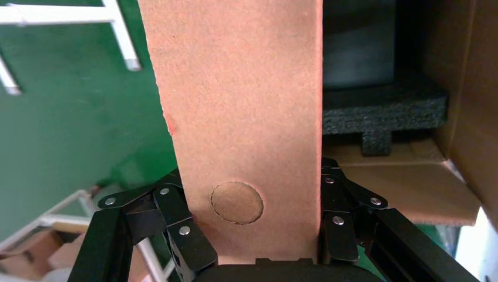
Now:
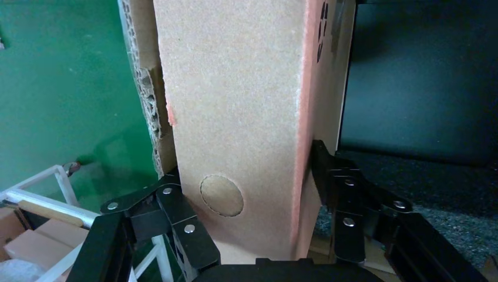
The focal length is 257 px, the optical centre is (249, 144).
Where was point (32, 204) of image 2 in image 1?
[63, 223]
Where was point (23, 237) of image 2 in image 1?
[61, 249]
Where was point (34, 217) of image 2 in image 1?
[67, 235]
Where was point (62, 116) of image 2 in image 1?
[79, 146]
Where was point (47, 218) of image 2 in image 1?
[78, 234]
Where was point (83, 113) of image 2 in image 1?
[97, 139]
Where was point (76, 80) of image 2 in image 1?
[88, 112]
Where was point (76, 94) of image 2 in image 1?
[89, 124]
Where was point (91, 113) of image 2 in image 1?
[104, 138]
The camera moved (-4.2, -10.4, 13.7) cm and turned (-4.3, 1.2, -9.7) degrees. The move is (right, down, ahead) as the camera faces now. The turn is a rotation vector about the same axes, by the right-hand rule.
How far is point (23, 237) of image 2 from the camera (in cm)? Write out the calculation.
Same point in image 1: (61, 249)
Lens distortion: small
Without the rotation = (61, 249) rotated by (4.3, -1.2, 9.7) degrees = (44, 196)
Parallax in y = 196 − 237 = -41 px
Pixels from centre = 196 − 144 = 52 px
Depth = (focal length × move down − pixels from centre × move ahead) ÷ parallax = (257 × (-10.4) − 52 × 13.7) ÷ (-41) = (-2672.8 − 712.4) ÷ (-41) = -3385.2 ÷ (-41) = 82.6 cm
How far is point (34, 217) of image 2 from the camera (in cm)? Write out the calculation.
Same point in image 1: (67, 235)
Lens distortion: small
Without the rotation = (67, 235) rotated by (4.3, -1.2, 9.7) degrees = (51, 183)
Parallax in y = 183 − 217 = -34 px
Pixels from centre = 183 − 144 = 39 px
Depth = (focal length × move down − pixels from centre × move ahead) ÷ parallax = (257 × (-10.4) − 39 × 13.7) ÷ (-34) = (-2672.8 − 534.3) ÷ (-34) = -3207.1 ÷ (-34) = 94.3 cm
